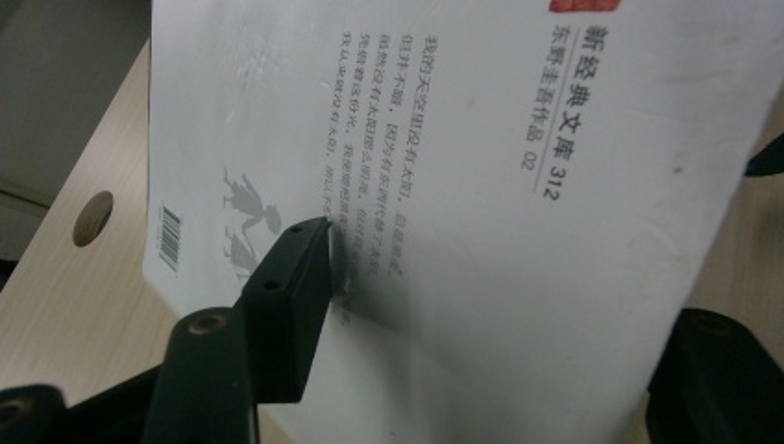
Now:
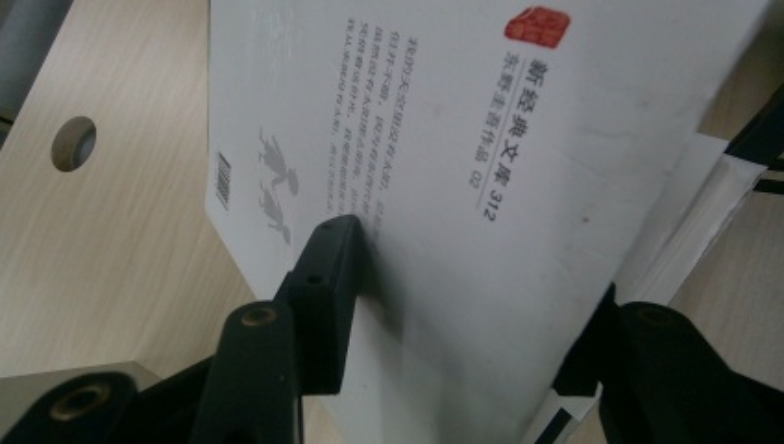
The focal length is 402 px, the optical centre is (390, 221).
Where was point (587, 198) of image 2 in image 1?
moved
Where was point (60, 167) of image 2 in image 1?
[79, 243]
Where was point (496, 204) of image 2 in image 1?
moved
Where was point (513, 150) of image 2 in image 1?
moved
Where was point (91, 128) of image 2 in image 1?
[112, 202]
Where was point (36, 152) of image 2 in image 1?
[62, 231]
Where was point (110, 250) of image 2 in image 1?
[104, 325]
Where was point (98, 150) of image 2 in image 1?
[111, 223]
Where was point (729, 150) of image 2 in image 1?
moved
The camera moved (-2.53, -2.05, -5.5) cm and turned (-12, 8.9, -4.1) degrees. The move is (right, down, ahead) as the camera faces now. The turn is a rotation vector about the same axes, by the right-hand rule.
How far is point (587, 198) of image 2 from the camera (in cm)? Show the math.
Match in image 1: it moved, so can't triangulate
Estimated depth: about 6.1 cm
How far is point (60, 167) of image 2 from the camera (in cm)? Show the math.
Match in image 1: (79, 243)
Lens distortion: small
Without the rotation = (79, 243) rotated by (12, -8.9, 4.1) degrees = (-40, 126)
Parallax in x = -40 - 60 = -100 px
Pixels from centre = -40 - 390 = -430 px
Depth = (focal length * move right - pixels from centre * move ahead) / parallax = (402 * (-2.53) - (-430) * (-5.5)) / (-100) = (-1017.06 - 2365) / (-100) = -3382.06 / (-100) = 33.8 cm
